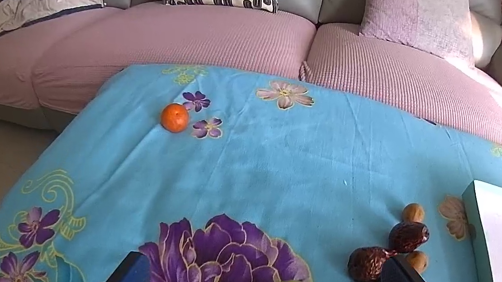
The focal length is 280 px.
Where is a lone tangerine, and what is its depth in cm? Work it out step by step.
Pixel: (174, 116)
Edge pixels: (174, 103), (174, 133)
Size in the image = 133 - 103 = 30 px
Physical size ≈ 3.7 cm
Depth = focal length · physical size / size in the image = 280 · 3.7 / 30 = 34.5 cm
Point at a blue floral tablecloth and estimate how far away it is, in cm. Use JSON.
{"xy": [282, 162], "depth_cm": 32.0}
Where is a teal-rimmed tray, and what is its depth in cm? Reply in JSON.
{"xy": [471, 216], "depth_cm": 27.1}
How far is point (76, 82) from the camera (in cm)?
56.0
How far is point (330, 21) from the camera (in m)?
0.88
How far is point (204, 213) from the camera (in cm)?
26.1
